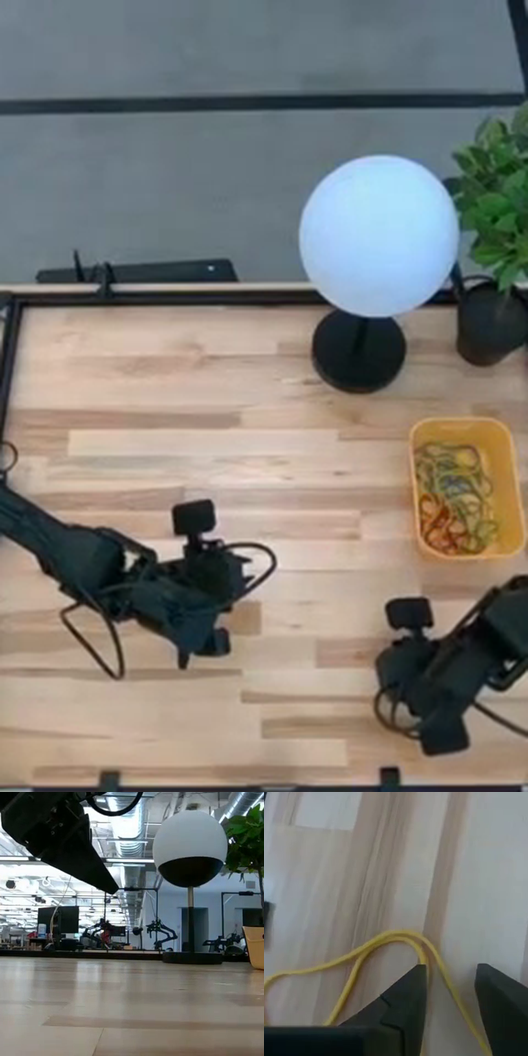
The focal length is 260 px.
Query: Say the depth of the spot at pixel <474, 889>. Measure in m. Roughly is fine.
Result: 0.10m
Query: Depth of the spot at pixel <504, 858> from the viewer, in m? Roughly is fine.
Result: 0.10m
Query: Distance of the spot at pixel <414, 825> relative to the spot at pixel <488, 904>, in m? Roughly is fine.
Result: 0.05m
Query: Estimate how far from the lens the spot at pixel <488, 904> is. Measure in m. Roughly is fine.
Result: 0.10m
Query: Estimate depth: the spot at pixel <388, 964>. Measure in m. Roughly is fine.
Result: 0.10m
